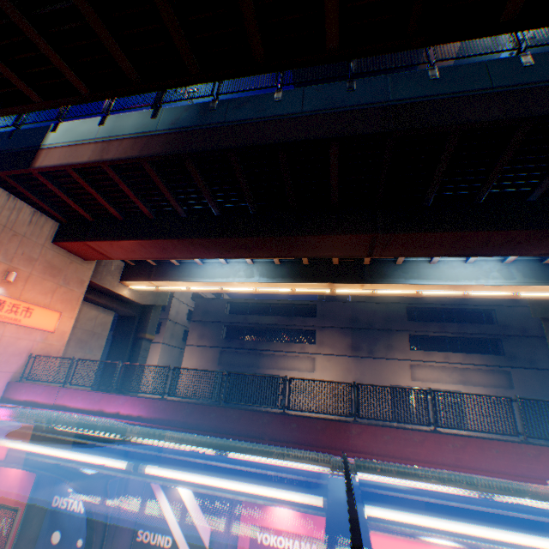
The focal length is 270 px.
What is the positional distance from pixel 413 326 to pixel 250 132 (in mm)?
27112

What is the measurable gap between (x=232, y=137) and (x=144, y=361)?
66.0 ft

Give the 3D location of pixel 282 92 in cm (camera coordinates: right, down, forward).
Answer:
(29, -658, 991)

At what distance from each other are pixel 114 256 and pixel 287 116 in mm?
11853

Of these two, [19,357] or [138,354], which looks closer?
[19,357]

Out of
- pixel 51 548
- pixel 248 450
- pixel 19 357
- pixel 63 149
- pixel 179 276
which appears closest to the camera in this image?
pixel 248 450

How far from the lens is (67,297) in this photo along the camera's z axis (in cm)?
1517

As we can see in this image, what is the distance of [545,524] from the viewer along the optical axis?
261 cm

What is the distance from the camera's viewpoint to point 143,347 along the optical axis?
2264 cm

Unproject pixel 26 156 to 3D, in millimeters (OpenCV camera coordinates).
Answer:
(-10658, -5062, 11781)

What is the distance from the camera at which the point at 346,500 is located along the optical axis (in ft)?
7.41

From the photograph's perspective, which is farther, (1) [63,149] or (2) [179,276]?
(2) [179,276]

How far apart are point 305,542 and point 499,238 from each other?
12112 millimetres

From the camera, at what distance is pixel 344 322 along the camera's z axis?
101ft

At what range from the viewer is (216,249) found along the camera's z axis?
1328 cm

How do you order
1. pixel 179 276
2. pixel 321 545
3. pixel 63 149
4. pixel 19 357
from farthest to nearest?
pixel 179 276 > pixel 19 357 > pixel 63 149 > pixel 321 545

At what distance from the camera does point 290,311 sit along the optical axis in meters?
33.6

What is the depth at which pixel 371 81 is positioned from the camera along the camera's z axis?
917 centimetres

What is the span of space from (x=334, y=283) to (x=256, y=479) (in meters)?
13.5

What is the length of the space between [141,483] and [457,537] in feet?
35.2

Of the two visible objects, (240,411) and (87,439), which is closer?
(87,439)

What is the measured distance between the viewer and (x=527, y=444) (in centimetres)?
802

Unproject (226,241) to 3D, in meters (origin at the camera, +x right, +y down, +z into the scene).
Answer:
(-2.16, -1.50, 12.46)
